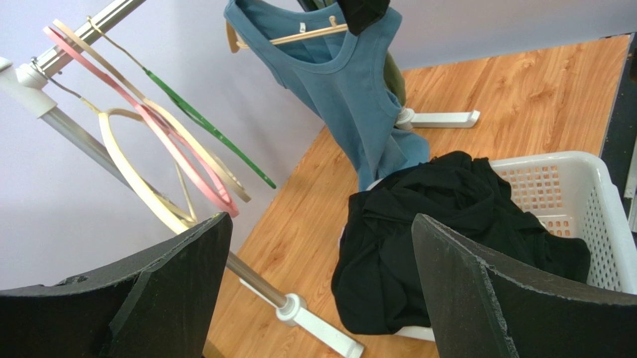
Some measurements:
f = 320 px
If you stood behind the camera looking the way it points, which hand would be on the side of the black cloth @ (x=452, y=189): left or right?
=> Right.
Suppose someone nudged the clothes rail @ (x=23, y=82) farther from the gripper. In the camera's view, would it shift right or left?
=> Left.
